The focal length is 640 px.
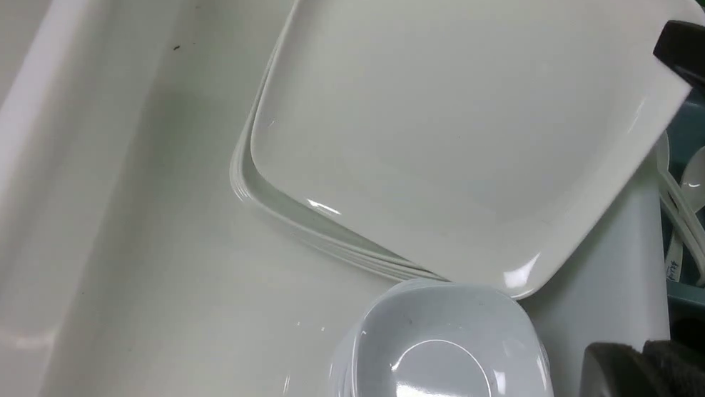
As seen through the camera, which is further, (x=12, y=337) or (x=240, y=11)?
(x=240, y=11)

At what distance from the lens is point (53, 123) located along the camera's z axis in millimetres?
392

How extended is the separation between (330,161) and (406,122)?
0.067 metres

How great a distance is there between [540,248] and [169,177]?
0.294 m

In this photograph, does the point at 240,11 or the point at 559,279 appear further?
the point at 240,11

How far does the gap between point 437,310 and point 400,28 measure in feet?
0.642

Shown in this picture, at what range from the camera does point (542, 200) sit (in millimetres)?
467

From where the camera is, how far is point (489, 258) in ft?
1.576

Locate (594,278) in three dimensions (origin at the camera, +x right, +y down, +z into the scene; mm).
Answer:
(168, 55, 439)

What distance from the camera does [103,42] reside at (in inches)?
17.42

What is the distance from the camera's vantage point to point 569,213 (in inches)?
18.08

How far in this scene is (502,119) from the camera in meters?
0.454

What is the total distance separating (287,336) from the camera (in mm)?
479

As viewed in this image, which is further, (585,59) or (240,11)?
(240,11)

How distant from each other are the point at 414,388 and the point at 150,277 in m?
0.213

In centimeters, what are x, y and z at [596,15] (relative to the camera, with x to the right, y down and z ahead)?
(15.6, -11.7, 41.2)

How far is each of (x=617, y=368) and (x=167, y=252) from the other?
43.4 centimetres

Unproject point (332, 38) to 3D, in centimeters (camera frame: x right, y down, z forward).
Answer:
(-1.4, -11.5, 46.9)

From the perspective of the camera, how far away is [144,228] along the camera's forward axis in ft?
1.637

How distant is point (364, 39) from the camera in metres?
0.462

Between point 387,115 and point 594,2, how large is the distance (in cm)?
15.7
